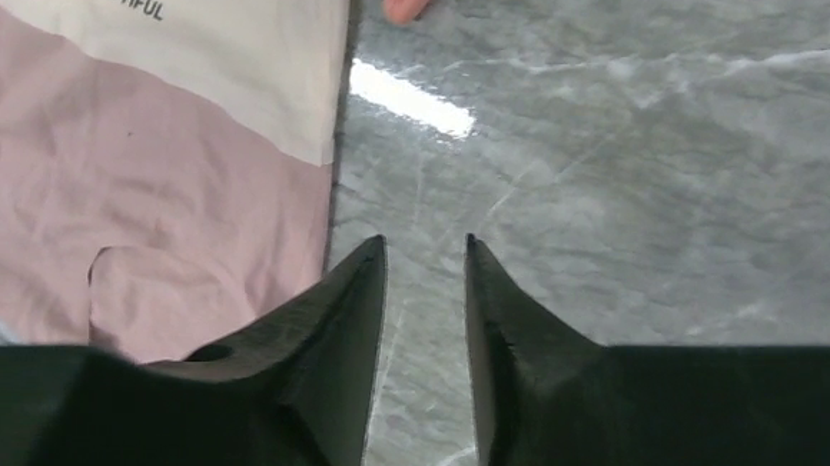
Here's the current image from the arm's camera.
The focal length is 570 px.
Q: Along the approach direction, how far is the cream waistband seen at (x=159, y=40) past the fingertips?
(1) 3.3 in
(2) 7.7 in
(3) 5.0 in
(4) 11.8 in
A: (3)
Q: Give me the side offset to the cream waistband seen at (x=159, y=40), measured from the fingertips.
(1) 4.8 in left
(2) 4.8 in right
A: (1)
